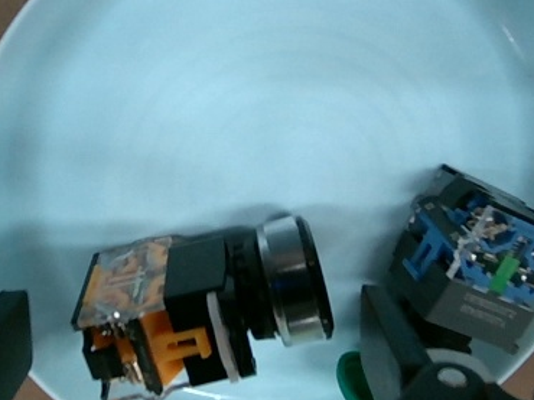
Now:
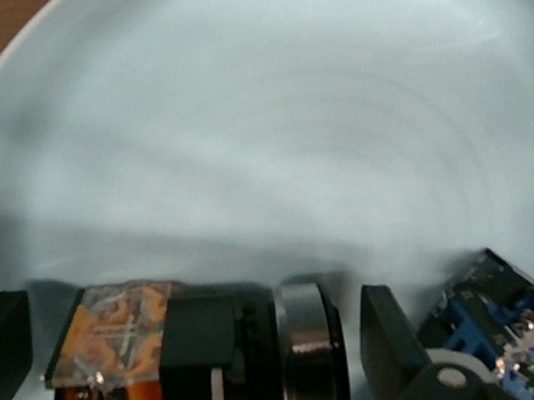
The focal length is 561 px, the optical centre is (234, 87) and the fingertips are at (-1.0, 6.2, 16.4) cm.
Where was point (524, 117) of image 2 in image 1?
[453, 43]
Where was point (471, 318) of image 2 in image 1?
[434, 225]
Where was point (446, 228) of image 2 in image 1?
[403, 152]
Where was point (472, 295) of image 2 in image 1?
[434, 206]
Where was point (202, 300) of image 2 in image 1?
[197, 244]
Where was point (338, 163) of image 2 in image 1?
[297, 111]
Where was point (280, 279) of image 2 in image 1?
[264, 218]
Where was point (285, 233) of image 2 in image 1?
[262, 180]
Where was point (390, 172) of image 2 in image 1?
[344, 110]
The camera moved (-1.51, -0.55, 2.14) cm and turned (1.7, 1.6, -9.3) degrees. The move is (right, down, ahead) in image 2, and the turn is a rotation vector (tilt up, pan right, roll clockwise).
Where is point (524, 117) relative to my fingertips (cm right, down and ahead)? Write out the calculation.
Same point in image 1: (453, 43)
Lens distortion: small
With the camera's turn undone = (453, 43) rotated by (-1.7, -1.6, 9.3) degrees = (438, 94)
Disparity in x = 438 - 524 = -86 px
Pixels from centre = 438 - 234 = 204 px
Depth = (focal length * move right - pixels from centre * move ahead) / disparity = (561 * (-1.51) - 204 * 2.14) / (-86) = (-847.11 - 436.56) / (-86) = -1283.67 / (-86) = 14.9 cm
Right of the camera = (x - centre x) * depth / focal length = (524 - 234) * 14.9 / 561 = 7.7 cm
Down from the camera = (y - centre y) * depth / focal length = (117 - 87) * 14.9 / 561 = 0.8 cm
From the fingertips = (right, down, depth) - fingertips = (7.7, 0.8, 14.9) - (-1.0, 6.2, 16.4) = (8.7, -5.4, -1.5) cm
Would closing now pinch that exact spot? no
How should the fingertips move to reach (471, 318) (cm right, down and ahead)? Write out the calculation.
Same point in image 1: (434, 225)
Lens distortion: small
With the camera's turn undone = (434, 225) rotated by (-1.7, -1.6, 9.3) degrees = (392, 271)
Disparity in x = 392 - 471 = -79 px
Pixels from centre = 392 - 234 = 158 px
Depth = (focal length * move right - pixels from centre * move ahead) / disparity = (561 * (-1.51) - 158 * 2.14) / (-79) = (-847.11 - 338.12) / (-79) = -1185.23 / (-79) = 15.0 cm
Right of the camera = (x - centre x) * depth / focal length = (471 - 234) * 15.0 / 561 = 6.3 cm
Down from the camera = (y - centre y) * depth / focal length = (318 - 87) * 15.0 / 561 = 6.2 cm
From the fingertips = (right, down, depth) - fingertips = (6.3, 6.2, 15.0) - (-1.0, 6.2, 16.4) = (7.3, 0.0, -1.4) cm
Would closing now pinch that exact spot? no
